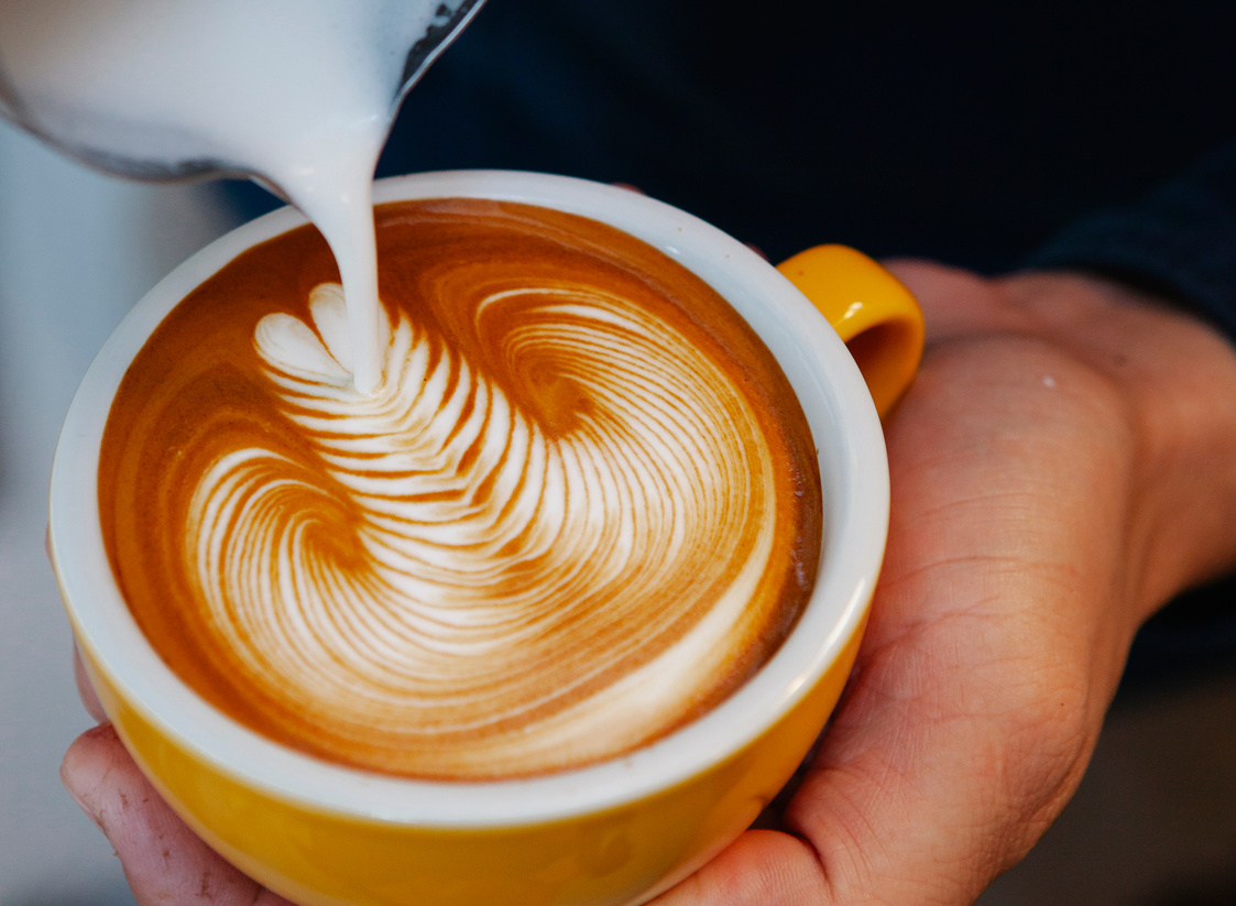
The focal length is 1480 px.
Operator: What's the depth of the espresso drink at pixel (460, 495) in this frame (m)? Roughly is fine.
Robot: 0.20 metres
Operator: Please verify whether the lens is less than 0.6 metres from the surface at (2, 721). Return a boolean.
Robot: true
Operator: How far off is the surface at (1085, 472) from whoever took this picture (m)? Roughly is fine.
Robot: 0.25 metres
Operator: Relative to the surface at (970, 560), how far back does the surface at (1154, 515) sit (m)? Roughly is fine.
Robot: 0.05 metres
